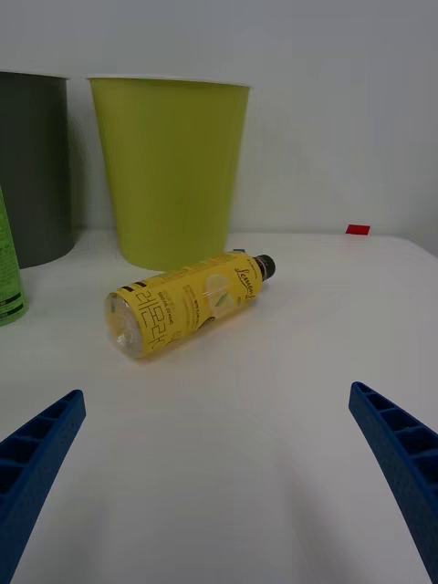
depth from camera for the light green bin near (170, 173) The depth is 0.417 metres.
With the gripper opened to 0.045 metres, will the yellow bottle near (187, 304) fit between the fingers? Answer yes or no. no
